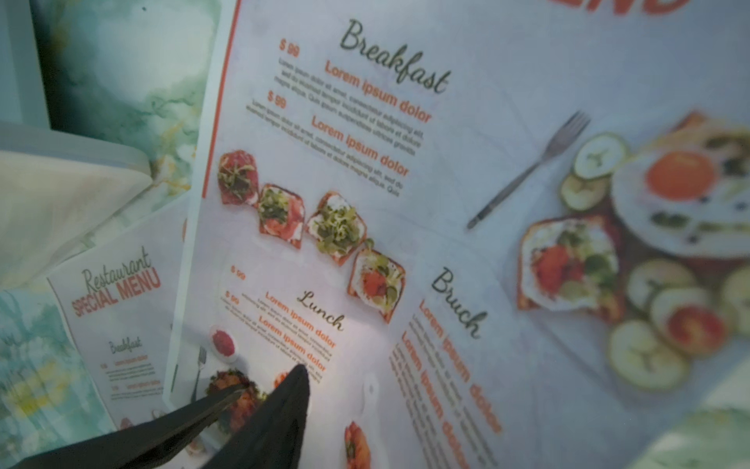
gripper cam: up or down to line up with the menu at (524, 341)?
up
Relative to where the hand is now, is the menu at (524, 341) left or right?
right
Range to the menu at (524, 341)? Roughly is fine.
91 mm
